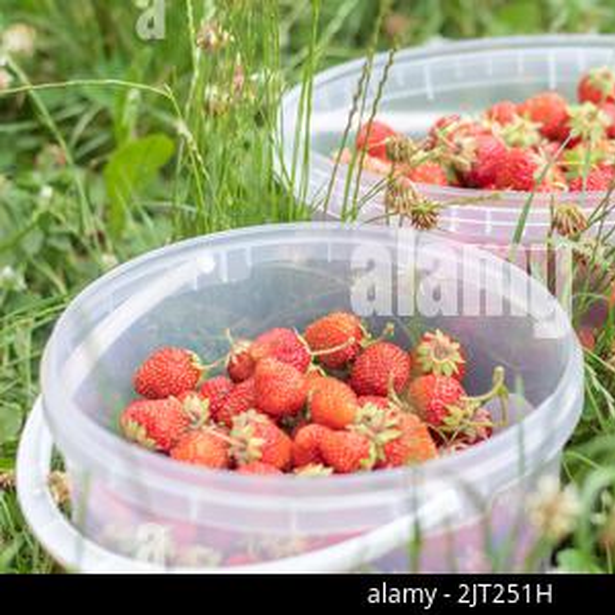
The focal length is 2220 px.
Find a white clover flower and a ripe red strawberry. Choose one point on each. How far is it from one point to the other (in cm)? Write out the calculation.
White clover flower: at (554, 509), depth ≈ 58.4 cm
Ripe red strawberry: at (169, 374), depth ≈ 69.7 cm
Offset in the image plane ≈ 12.1 cm
Depth offset = 69.7 - 58.4 = 11.3 cm
Straight-line distance = √(offset in the image plane² + depth offset²) = √(12.1² + 11.3²) = 16.6 cm
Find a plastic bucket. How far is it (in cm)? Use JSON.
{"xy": [296, 507], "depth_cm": 61.3}
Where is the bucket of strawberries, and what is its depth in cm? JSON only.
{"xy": [601, 171], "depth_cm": 79.1}
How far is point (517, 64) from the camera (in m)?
0.905
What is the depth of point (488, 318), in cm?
71.5
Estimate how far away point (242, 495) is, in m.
0.613
